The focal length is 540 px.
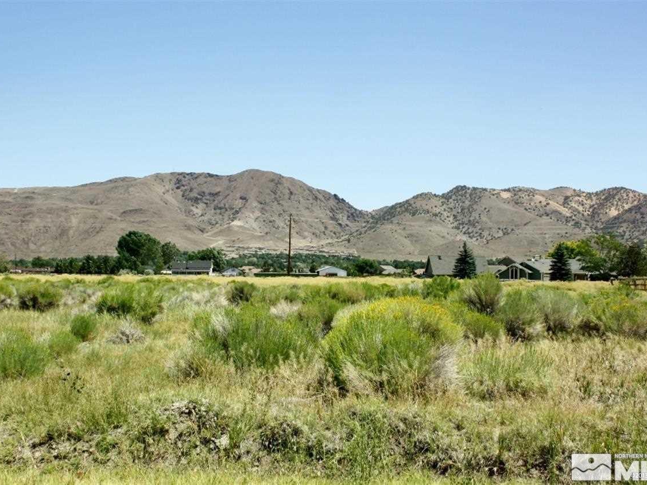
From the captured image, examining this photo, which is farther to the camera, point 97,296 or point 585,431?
point 97,296

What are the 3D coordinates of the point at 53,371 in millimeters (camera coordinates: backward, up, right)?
(-8888, -2146, -4483)

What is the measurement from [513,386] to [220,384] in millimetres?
4261

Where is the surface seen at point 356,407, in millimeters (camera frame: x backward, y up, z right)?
(-6615, -2020, 400)

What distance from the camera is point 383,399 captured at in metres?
6.97

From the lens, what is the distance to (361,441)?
5830 millimetres

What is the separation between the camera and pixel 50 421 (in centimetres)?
648

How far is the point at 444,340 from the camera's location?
9264mm

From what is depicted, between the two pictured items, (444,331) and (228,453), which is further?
(444,331)

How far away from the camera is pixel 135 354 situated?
35.5 ft

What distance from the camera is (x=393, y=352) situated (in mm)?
7721

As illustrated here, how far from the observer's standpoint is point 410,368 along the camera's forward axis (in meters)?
7.59

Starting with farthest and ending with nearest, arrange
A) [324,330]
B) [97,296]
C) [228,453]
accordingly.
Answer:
[97,296], [324,330], [228,453]

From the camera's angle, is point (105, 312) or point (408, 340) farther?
point (105, 312)

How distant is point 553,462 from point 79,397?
5771 mm

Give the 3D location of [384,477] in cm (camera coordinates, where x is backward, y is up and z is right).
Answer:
(-524, -228, 59)

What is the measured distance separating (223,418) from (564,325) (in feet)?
39.7

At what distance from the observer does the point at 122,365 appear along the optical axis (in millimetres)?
9620

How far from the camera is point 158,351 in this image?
37.8ft

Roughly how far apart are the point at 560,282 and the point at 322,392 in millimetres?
59782

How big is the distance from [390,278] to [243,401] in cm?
6290

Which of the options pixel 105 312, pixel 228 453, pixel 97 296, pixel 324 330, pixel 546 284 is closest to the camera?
pixel 228 453

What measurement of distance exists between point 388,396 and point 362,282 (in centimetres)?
2536
